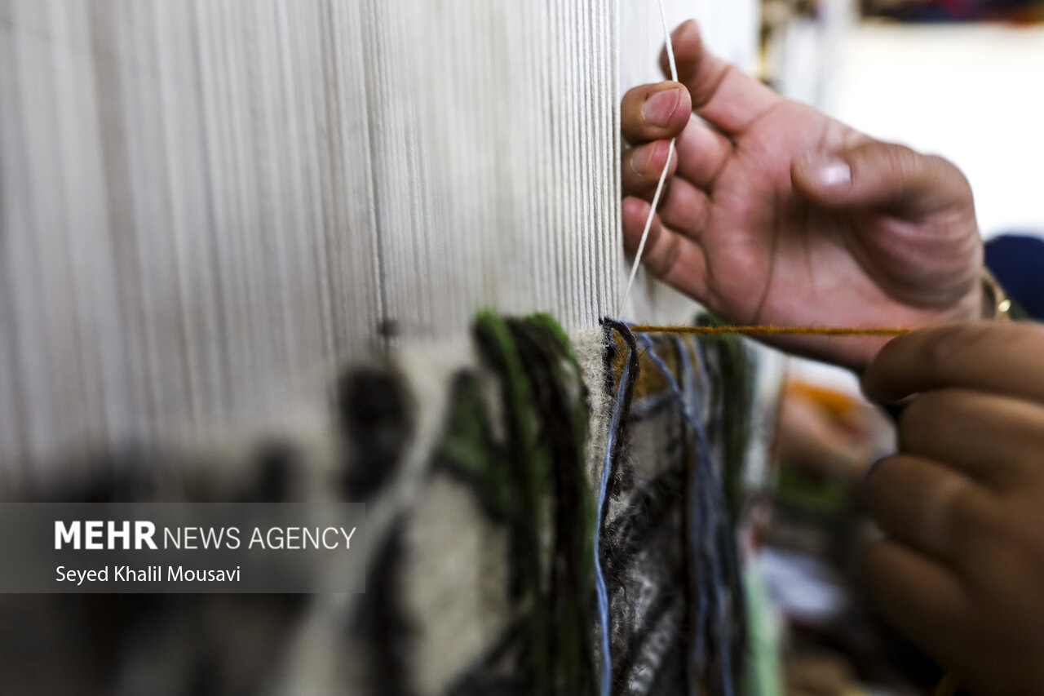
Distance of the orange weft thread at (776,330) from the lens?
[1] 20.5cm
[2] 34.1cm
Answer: [1]
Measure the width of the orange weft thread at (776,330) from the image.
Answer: 0.2cm
